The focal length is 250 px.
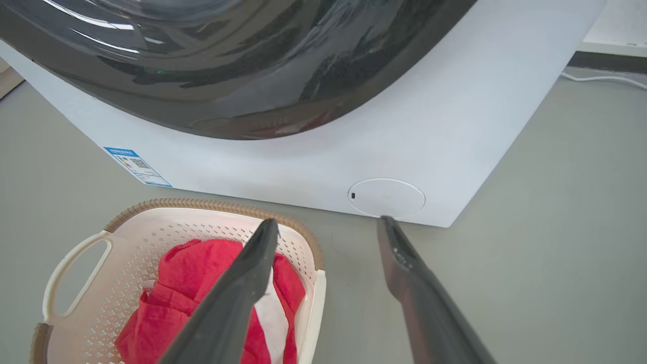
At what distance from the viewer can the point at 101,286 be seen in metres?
0.314

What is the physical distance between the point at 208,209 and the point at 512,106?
36.0 centimetres

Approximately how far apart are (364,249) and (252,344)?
20.5 cm

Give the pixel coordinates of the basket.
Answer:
(131, 237)

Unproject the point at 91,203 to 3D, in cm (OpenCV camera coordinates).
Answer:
(-52.0, 5.2, 53.5)

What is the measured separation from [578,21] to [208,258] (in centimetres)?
43.0

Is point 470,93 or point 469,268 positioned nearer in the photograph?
point 470,93

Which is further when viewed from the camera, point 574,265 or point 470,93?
point 574,265

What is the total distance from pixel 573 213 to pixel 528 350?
0.789ft

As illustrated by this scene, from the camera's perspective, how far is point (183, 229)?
383 millimetres

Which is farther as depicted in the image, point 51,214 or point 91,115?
point 51,214

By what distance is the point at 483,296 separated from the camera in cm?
34.8

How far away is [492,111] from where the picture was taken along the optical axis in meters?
0.202

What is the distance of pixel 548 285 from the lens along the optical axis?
0.345m

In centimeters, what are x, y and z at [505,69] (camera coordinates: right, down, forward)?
(12.8, -7.8, 17.0)

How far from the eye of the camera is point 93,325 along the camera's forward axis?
297mm

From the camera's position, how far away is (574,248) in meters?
0.367

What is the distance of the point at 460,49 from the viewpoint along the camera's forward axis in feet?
0.531
